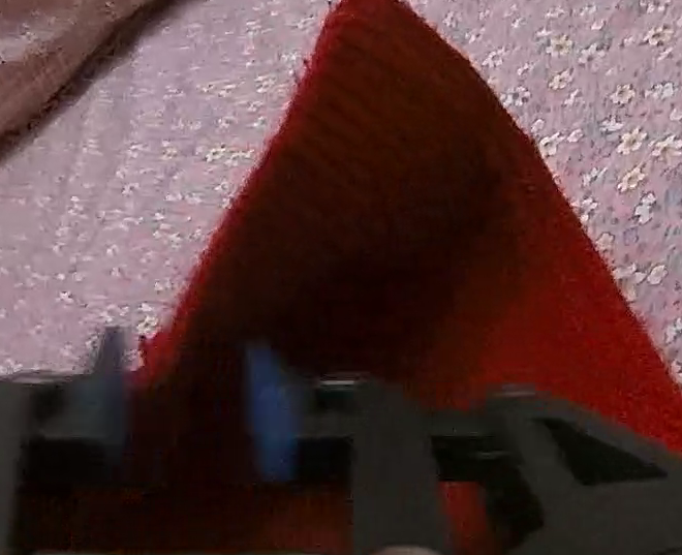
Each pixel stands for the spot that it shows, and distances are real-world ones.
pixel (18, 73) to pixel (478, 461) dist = 56.0 cm
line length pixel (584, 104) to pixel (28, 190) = 38.6 cm
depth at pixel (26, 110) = 57.3 cm
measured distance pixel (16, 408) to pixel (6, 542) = 2.7 cm
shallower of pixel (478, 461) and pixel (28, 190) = pixel (478, 461)
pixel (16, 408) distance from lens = 8.4 cm
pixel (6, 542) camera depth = 6.0 cm
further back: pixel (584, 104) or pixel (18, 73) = pixel (18, 73)
